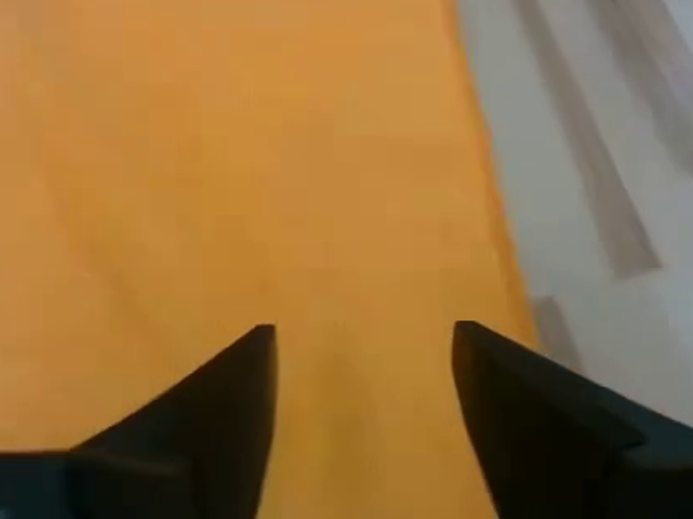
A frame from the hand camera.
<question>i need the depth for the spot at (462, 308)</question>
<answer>15.9 centimetres</answer>
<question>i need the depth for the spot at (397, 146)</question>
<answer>17.3 centimetres</answer>
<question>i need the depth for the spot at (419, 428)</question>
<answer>14.9 centimetres</answer>
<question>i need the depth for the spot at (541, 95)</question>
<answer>18.1 centimetres</answer>
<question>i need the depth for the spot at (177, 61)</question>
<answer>17.7 centimetres</answer>
